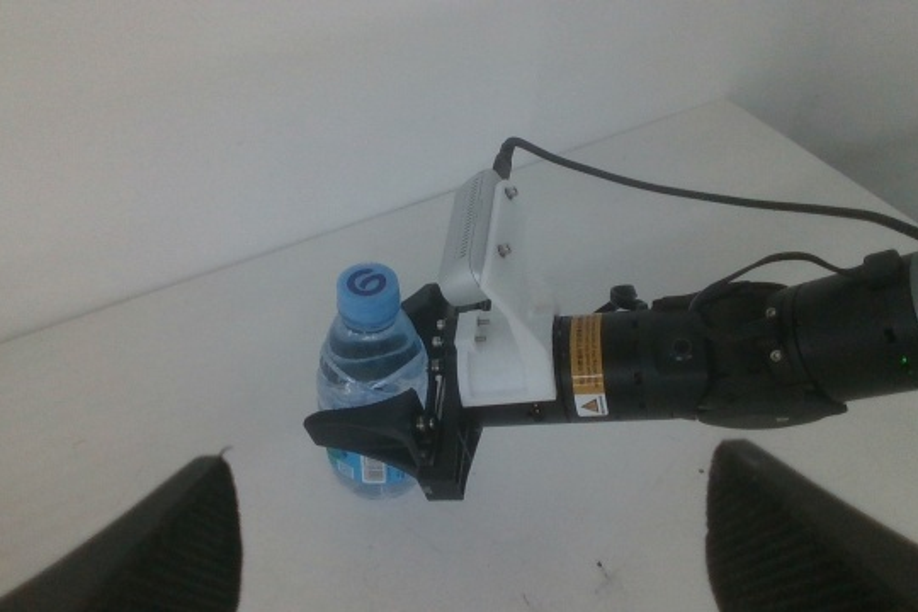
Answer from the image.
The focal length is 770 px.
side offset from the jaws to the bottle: Left: 43 mm
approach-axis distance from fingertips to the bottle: 249 mm
